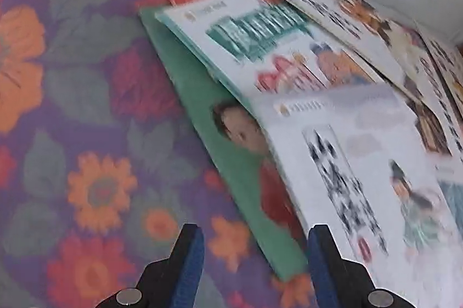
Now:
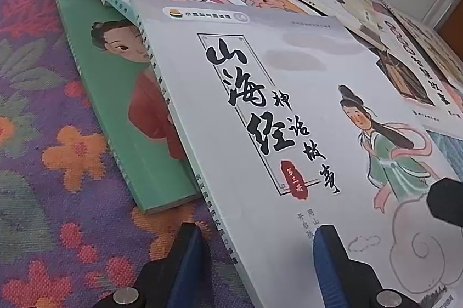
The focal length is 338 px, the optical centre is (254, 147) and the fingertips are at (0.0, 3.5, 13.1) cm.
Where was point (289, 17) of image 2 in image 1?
[358, 94]
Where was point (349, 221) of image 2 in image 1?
[389, 273]
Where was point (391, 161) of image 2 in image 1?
[418, 224]
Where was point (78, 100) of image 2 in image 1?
[219, 191]
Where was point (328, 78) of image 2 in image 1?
[383, 157]
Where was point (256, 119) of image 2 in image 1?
[344, 208]
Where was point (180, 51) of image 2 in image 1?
[294, 152]
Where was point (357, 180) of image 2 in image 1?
[397, 242]
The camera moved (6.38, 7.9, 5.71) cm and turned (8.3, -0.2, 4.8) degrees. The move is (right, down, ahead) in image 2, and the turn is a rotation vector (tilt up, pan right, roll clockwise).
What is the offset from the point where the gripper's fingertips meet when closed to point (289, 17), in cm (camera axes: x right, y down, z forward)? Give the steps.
Match in image 1: (358, 94)
Lens distortion: small
Corrected for the turn = (358, 94) rotated by (-8.3, 0.2, -4.8) degrees = (355, 135)
Disparity in y = 135 − 17 = 118 px
Pixels from centre = 135 − 147 = -12 px
Depth = (focal length × move down − pixels from centre × move ahead) / disparity = (338 × 7.9 − (-12) × 5.71) / 118 = (2670.2 − (-68.52)) / 118 = 2738.72 / 118 = 23.2 cm
Right of the camera ≈ 2.6 cm
Down from the camera ≈ -9.4 cm
From the fingertips = (right, down, depth) − fingertips = (2.6, -9.4, 23.2) − (0.0, 3.5, 13.1) = (2.6, -12.9, 10.1) cm
Between the fingers? no
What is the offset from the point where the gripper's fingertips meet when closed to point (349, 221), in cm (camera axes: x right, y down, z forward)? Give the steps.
Match in image 1: (389, 273)
Lens distortion: too large to triangulate
Estimated depth ≈ 14.4 cm
Right of the camera ≈ 4.3 cm
Down from the camera ≈ 3.3 cm
From the fingertips = (right, down, depth) − fingertips = (4.3, 3.3, 14.4) − (0.0, 3.5, 13.1) = (4.3, -0.2, 1.3) cm
Between the fingers? maybe
